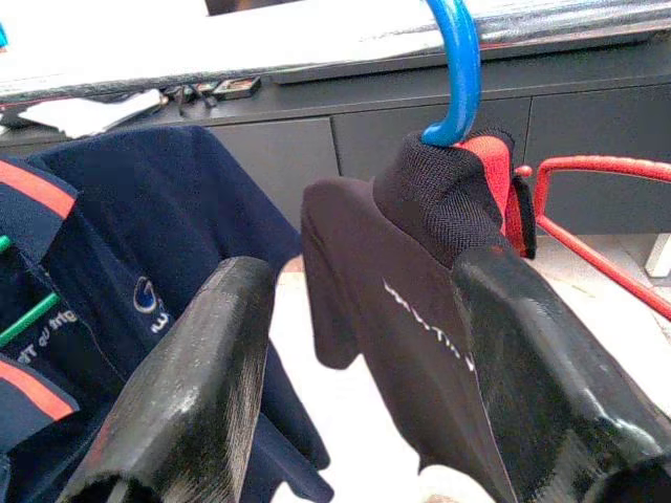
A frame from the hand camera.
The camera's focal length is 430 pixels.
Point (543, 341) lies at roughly 6 centimeters from the camera.
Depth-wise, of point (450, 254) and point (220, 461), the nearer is point (220, 461).
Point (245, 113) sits 84 centimeters from the camera.
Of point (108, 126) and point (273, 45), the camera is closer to point (273, 45).
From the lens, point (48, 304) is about 32 centimeters away.
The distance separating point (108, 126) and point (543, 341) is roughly 104 centimeters.
